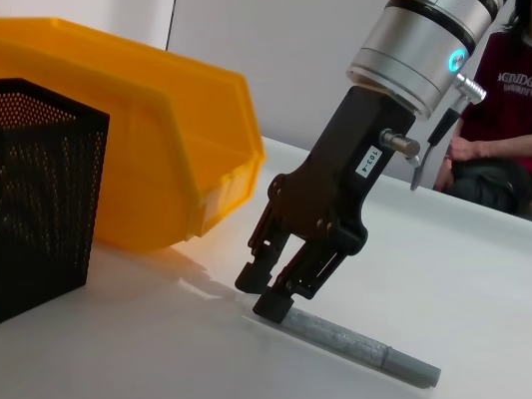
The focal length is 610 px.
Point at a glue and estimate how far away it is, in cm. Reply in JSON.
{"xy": [357, 340], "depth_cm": 37.0}
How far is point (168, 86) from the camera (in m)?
0.505
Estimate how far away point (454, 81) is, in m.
0.339
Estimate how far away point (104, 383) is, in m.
0.298
